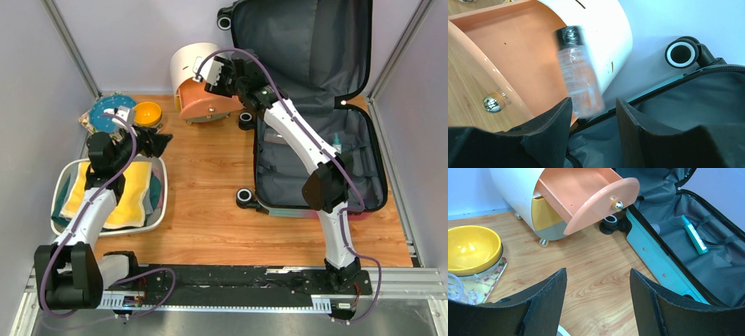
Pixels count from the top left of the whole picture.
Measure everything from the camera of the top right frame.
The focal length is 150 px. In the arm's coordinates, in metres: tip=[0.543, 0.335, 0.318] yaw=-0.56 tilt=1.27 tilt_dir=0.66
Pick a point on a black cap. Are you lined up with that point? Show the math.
Black cap: at (569, 36)
Spot straight below the gripper: (536, 107)
Error right in the image ~ -0.010 m (as if seen from straight overhead; perspective puts the point's pixel right of the landing spot)
Error up in the image ~ 0.076 m
Image right, in the arm's axes = (cos(yaw), sin(yaw)) = (cos(-0.56), sin(-0.56)) = (0.847, -0.531)
Image up, in the arm's axes = (-sin(yaw), cos(yaw)) = (0.531, 0.847)
Move = error right * image right + error up * image up = -0.010 * (0.847, -0.531) + 0.076 * (0.531, 0.847) = (0.032, 0.070) m
Target = tip + move = (0.543, 0.335) + (0.032, 0.070) = (0.575, 0.405) m
Distance to move = sqrt(0.032**2 + 0.070**2) = 0.077 m
Lined up (within 0.02 m)? 0.077 >= 0.02, so no
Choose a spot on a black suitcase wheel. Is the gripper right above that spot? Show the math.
Black suitcase wheel: at (682, 53)
Spot straight below the gripper: (536, 107)
Error right in the image ~ 0.184 m
Error up in the image ~ 0.096 m
Image right, in the arm's axes = (cos(yaw), sin(yaw)) = (cos(-0.56), sin(-0.56)) = (0.847, -0.531)
Image up, in the arm's axes = (-sin(yaw), cos(yaw)) = (0.531, 0.847)
Move = error right * image right + error up * image up = 0.184 * (0.847, -0.531) + 0.096 * (0.531, 0.847) = (0.207, -0.016) m
Target = tip + move = (0.543, 0.335) + (0.207, -0.016) = (0.750, 0.319) m
Distance to move = sqrt(0.207**2 + (-0.016)**2) = 0.208 m
Lined up (within 0.02 m)? 0.208 >= 0.02, so no
